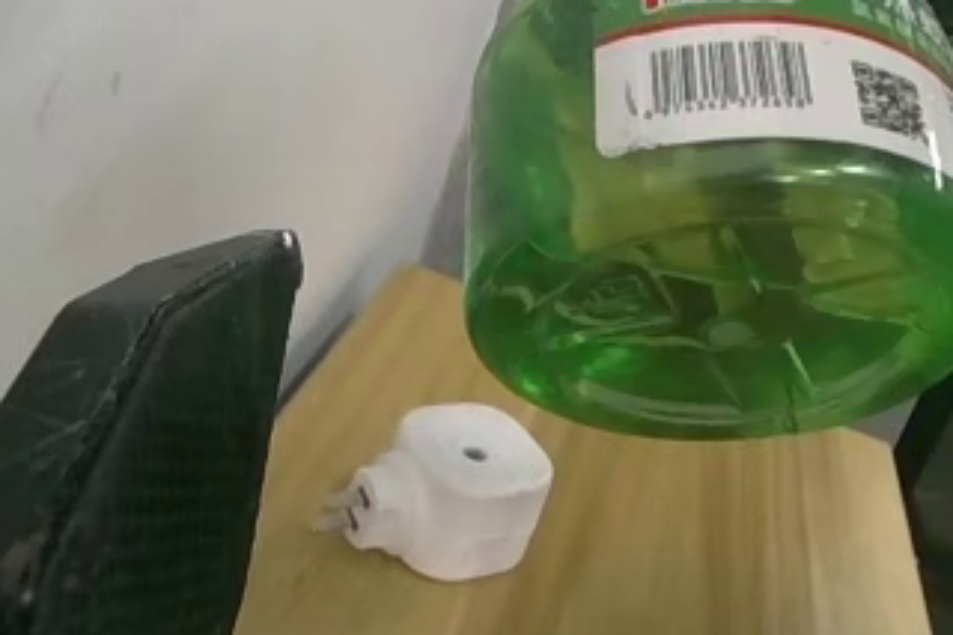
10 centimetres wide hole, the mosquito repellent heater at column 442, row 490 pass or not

Yes

